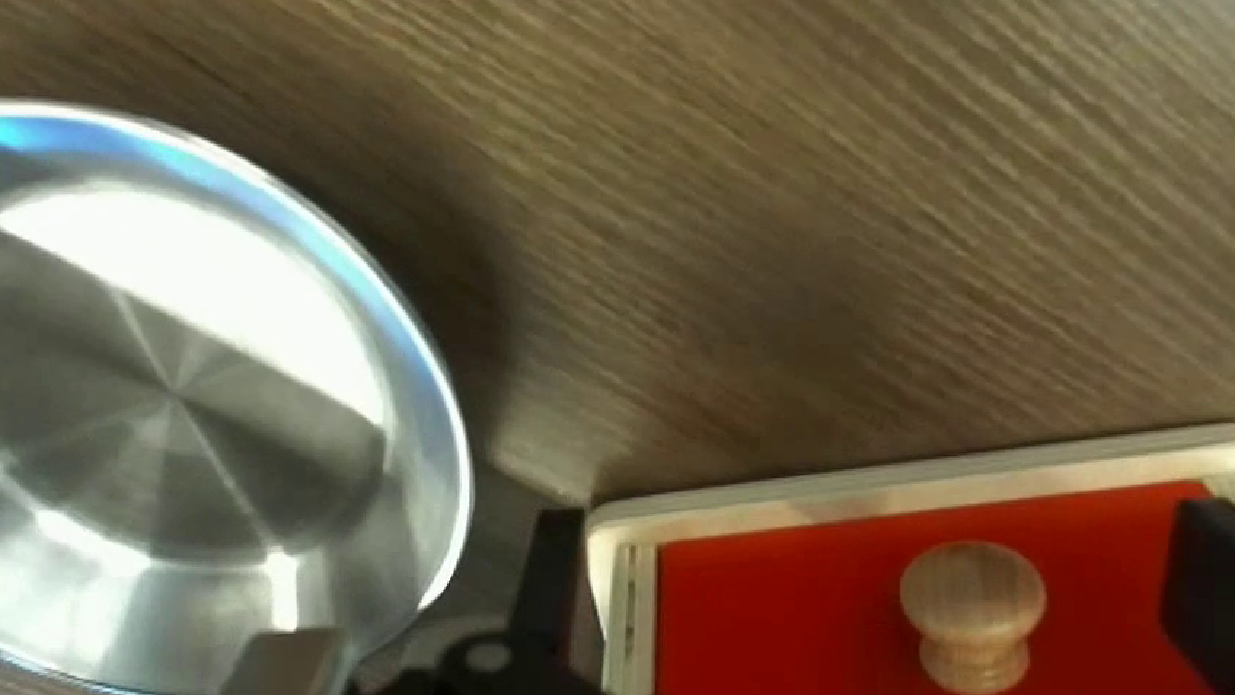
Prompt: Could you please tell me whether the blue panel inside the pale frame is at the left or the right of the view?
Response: The panel inside the pale frame is actually red, and it is at the right.

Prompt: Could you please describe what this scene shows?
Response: A shiny, round metal pan or bowl sits on the left of a brown wood-grain surface. At the lower right is a red panel in a pale frame, with a rounded wooden knob on it. Dark gripper parts are visible near the bottom and right edges.

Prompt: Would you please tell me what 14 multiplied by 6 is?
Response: 14 multiplied by 6 is 84.

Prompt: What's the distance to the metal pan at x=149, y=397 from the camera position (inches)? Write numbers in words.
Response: Nine inches

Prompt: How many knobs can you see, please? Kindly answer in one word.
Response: One

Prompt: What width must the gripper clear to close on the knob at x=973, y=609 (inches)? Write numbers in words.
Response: One inch

